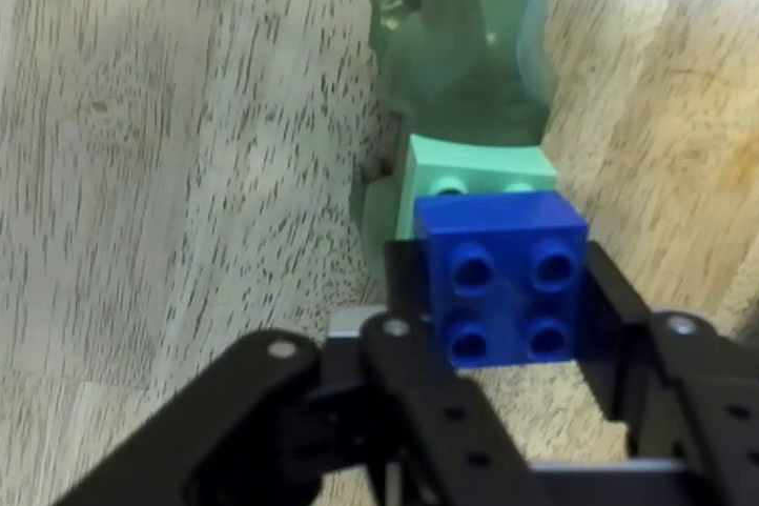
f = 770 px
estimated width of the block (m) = 0.030
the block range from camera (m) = 0.149
